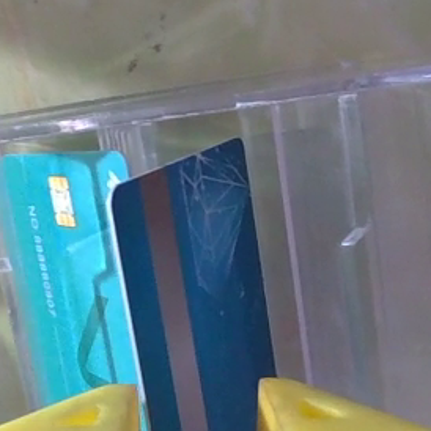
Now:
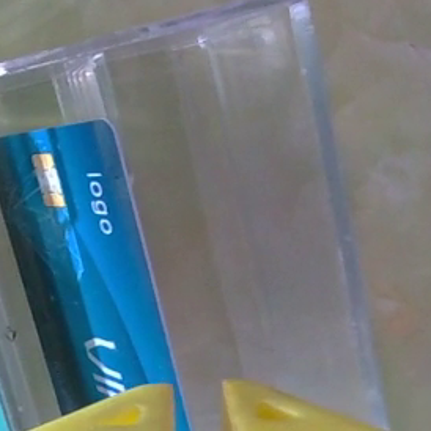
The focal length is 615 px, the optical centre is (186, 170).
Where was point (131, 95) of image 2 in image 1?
[302, 124]
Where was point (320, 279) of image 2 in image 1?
out of view
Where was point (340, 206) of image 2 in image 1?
out of view
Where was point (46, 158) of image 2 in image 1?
moved
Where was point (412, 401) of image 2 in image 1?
out of view
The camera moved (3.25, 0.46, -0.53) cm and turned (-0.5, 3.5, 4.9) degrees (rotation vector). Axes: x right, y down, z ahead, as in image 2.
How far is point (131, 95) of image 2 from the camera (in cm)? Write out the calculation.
In image 1: (302, 124)
Lens distortion: small
With the camera's turn undone = (302, 124) rotated by (0.5, -3.5, -4.9) degrees = (259, 111)
Disparity in x = 259 − 131 = 128 px
Pixels from centre = 259 − 186 = 73 px
Depth = (focal length × move right − pixels from centre × move ahead) / disparity = (615 × 3.25 − 73 × (-0.53)) / 128 = (1998.75 − (-38.69)) / 128 = 2037.44 / 128 = 15.9 cm
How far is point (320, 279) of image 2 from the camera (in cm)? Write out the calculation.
In image 1: out of view, so can't triangulate
Estimated depth ≈ 16.6 cm
